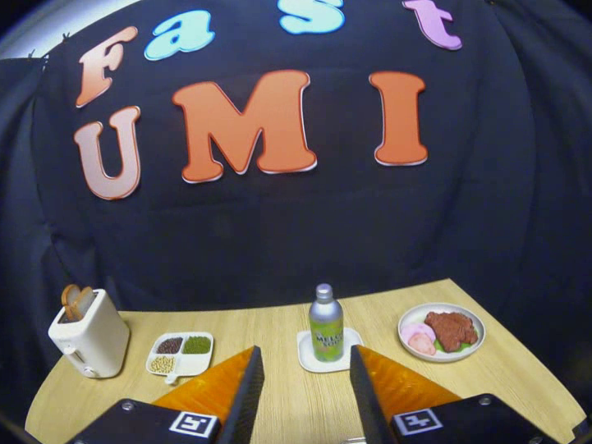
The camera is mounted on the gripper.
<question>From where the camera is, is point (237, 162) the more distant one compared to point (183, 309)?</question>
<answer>no</answer>
